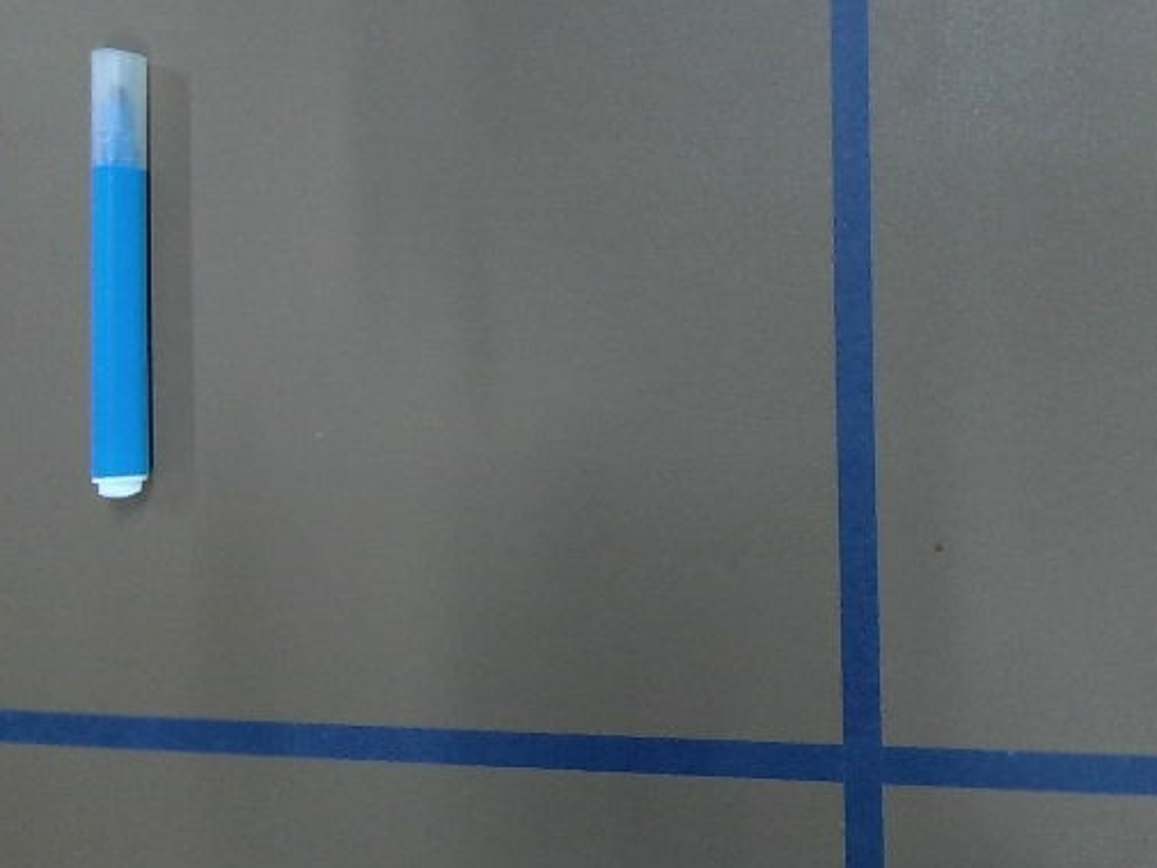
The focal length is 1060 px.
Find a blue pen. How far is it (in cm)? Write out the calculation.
Pixel: (120, 72)
Edges: (120, 51), (120, 495)
Apparent size = 495 - 51 = 444 px
Physical size ≈ 13.4 cm
Distance = focal length × physical size / apparent size = 1060 × 13.4 / 444 = 32.0 cm
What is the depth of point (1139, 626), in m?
0.270
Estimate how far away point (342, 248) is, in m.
0.314
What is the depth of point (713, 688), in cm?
28.9
